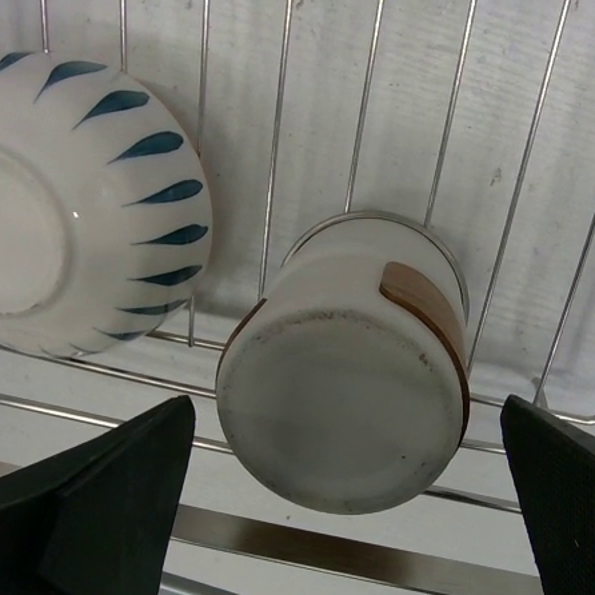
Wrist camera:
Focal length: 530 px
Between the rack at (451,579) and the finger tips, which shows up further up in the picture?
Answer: the finger tips
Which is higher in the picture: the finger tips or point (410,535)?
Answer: the finger tips
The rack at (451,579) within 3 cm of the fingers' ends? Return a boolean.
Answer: false
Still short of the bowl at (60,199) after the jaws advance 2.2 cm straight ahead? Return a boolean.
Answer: true
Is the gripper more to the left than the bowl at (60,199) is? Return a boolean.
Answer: false
